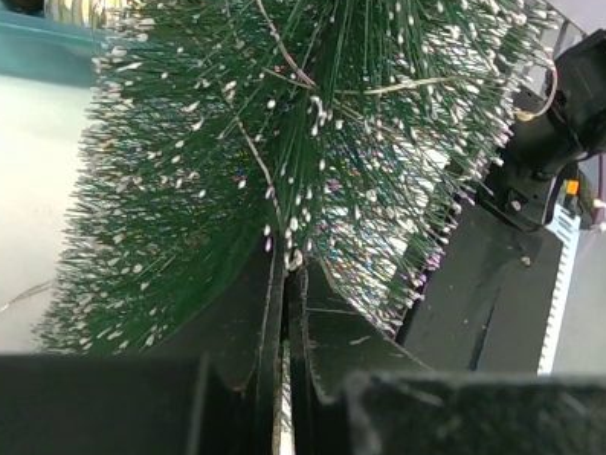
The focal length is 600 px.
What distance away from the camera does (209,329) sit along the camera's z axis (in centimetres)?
8.8

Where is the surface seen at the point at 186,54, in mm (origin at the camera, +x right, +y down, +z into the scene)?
(-26, -40, 133)

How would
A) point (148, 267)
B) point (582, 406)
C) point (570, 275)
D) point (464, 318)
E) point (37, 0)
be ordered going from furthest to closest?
1. point (570, 275)
2. point (464, 318)
3. point (37, 0)
4. point (148, 267)
5. point (582, 406)

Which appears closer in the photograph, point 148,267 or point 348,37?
point 348,37

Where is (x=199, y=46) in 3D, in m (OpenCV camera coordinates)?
(-0.023, -0.041, 0.131)

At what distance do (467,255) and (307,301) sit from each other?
1.473 ft

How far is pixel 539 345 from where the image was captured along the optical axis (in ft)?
1.69

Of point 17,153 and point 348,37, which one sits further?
point 17,153

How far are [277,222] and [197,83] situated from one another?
0.04 m

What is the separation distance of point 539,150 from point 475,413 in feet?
1.94

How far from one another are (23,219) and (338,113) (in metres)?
0.31

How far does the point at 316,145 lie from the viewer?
0.430 ft

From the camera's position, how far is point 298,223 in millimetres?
135

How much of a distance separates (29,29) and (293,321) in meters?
0.32

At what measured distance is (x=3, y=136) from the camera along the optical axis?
389 millimetres

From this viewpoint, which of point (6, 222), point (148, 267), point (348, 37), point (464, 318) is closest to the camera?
point (348, 37)

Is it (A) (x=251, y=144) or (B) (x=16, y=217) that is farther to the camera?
(B) (x=16, y=217)

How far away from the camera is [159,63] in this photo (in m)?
0.14

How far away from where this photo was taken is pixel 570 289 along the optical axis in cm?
56.7

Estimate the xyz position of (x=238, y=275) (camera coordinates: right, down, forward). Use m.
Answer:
(-0.012, 0.009, 0.114)

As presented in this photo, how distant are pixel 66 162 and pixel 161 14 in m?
0.30

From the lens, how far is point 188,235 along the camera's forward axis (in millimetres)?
150

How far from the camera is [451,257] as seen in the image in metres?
0.52
